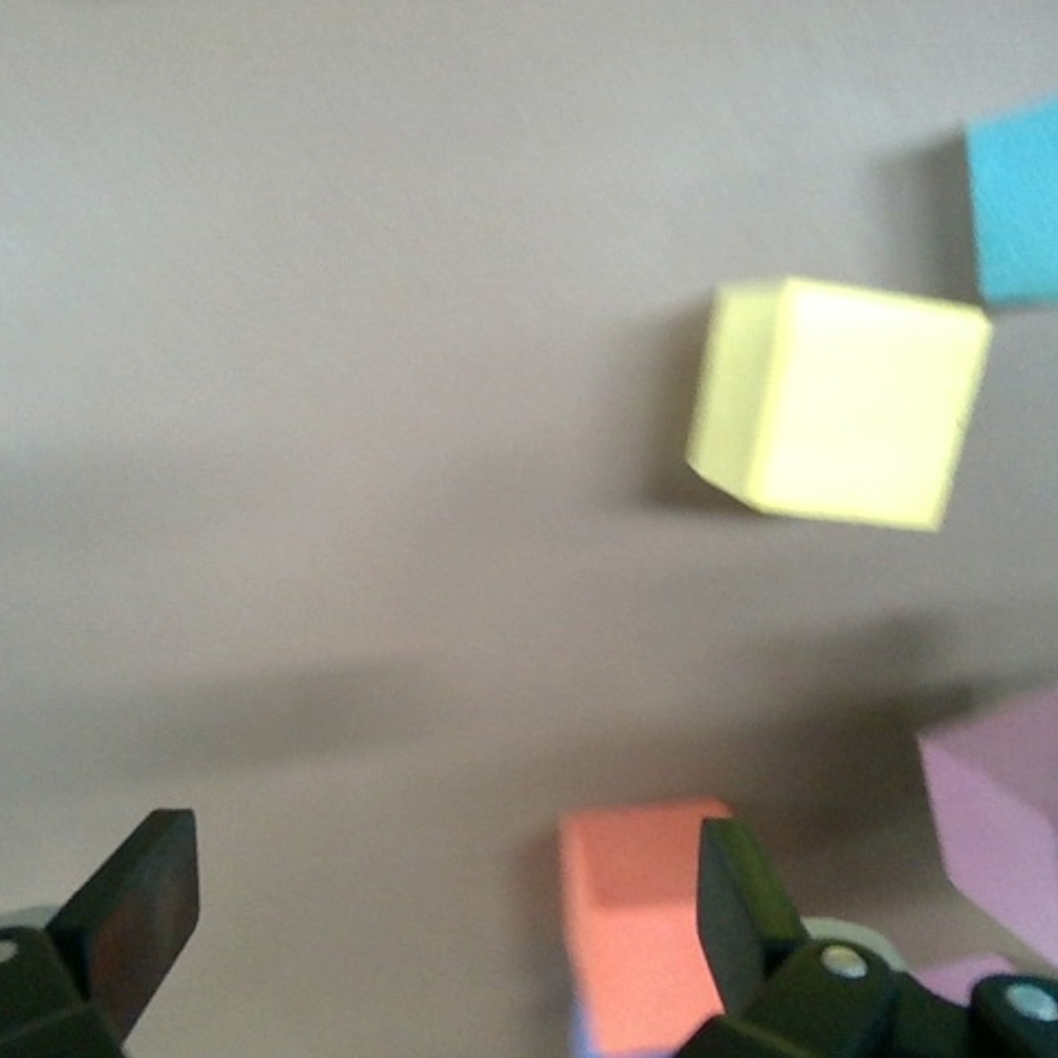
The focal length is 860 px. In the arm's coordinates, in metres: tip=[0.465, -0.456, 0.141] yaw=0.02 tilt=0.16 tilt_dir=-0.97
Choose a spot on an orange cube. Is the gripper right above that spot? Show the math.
Orange cube: pixel (642, 922)
Spot straight below the gripper: (437, 621)
Gap right in the picture ≈ 0.063 m
Gap up in the picture ≈ -0.091 m
Picture right, in the arm's axes = (cos(yaw), sin(yaw)) = (cos(0.02), sin(0.02)) = (1.000, 0.020)
Picture up, in the arm's axes = (-sin(yaw), cos(yaw)) = (-0.020, 1.000)
Move = gap right * picture right + gap up * picture up = 0.063 * (1.000, 0.020) + (-0.091) * (-0.020, 1.000) = (0.065, -0.090) m
New position = tip + move = (0.465, -0.456) + (0.065, -0.090) = (0.530, -0.546) m
Length of the move = sqrt(0.065^2 + (-0.090)^2) = 0.111 m
Lined up (within 0.02 m)? 0.111 >= 0.02, so no
